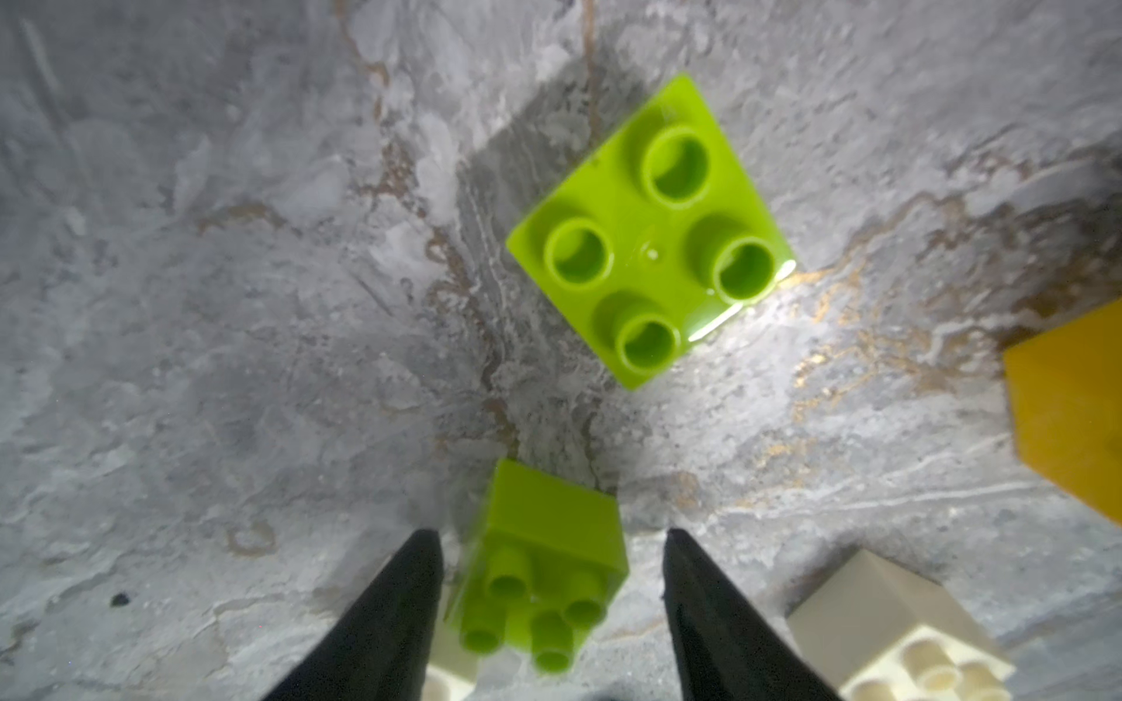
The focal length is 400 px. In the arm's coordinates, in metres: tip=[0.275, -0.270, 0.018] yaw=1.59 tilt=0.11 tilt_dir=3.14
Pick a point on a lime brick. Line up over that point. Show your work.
Lime brick: at (553, 510)
Spot straight below the gripper: (554, 560)
Offset right in the image ≈ 0.000 m
Offset up in the image ≈ 0.019 m
Image right, in the arm's axes = (cos(yaw), sin(yaw)) = (cos(1.59), sin(1.59)) = (-0.019, 1.000)
Image up, in the arm's axes = (-sin(yaw), cos(yaw)) = (-1.000, -0.019)
Move = offset right · image right + offset up · image up = 0.000 · (-0.019, 1.000) + 0.019 · (-1.000, -0.019) = (-0.019, 0.000) m
Target = tip + move = (0.275, -0.270) + (-0.019, 0.000) = (0.256, -0.270) m
Distance to move = √((-0.019)² + 0.000²) = 0.019 m
Lined up before the move (within 0.02 m)? 0.019 < 0.02, so yes
